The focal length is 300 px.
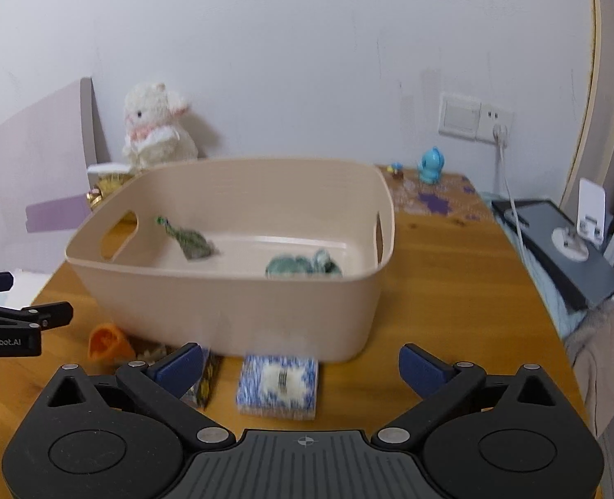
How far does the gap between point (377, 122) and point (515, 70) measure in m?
0.335

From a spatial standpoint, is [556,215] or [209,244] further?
[556,215]

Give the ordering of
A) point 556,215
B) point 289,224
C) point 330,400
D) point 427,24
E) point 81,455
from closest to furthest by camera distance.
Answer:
point 81,455, point 330,400, point 289,224, point 427,24, point 556,215

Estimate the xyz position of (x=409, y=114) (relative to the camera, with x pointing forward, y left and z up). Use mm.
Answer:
(551, -203, 273)

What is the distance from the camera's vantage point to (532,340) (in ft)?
0.858

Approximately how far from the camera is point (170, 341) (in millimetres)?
258

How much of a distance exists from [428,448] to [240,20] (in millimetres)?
653

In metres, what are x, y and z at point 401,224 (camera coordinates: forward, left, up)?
(0.440, -0.139, 0.039)

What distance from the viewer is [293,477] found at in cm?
4.3

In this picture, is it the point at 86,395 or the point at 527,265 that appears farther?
the point at 527,265

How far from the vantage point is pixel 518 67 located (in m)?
0.440

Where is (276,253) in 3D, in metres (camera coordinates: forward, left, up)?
(0.381, 0.038, -0.004)

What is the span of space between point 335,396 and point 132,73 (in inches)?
28.46

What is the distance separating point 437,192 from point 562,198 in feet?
1.401

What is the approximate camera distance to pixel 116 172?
43.2cm

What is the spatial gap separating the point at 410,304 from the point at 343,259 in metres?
0.099

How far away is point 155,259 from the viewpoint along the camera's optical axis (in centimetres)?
37.4

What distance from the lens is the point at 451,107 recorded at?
0.524m

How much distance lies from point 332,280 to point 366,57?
1.656ft

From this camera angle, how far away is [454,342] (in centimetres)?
27.2

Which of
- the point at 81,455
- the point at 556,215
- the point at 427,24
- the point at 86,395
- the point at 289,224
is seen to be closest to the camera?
the point at 81,455

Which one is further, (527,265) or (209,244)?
(527,265)

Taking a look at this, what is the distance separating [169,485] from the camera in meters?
0.037
